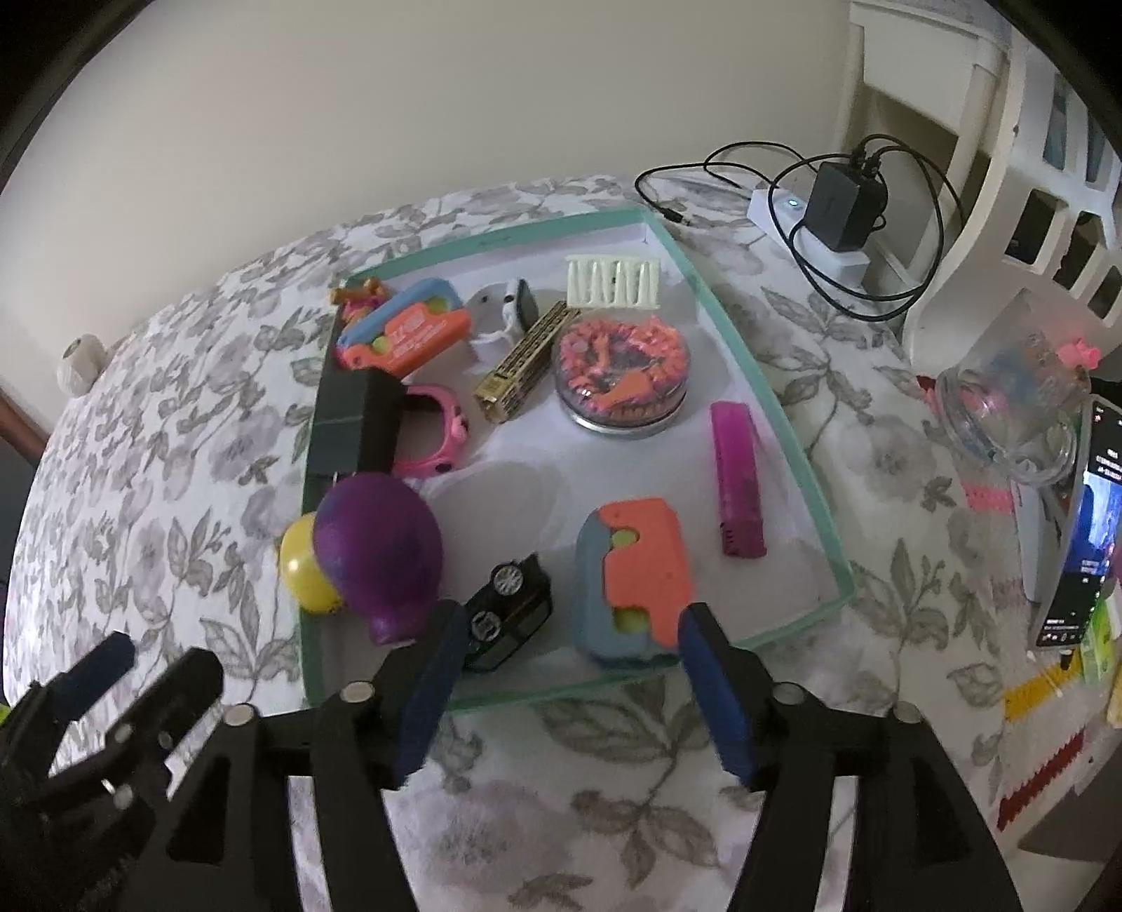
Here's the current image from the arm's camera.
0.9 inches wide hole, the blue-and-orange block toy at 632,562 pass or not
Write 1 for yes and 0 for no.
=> 0
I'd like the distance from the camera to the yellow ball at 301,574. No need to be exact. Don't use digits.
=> Six inches.
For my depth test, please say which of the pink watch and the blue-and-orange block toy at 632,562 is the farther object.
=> The pink watch.
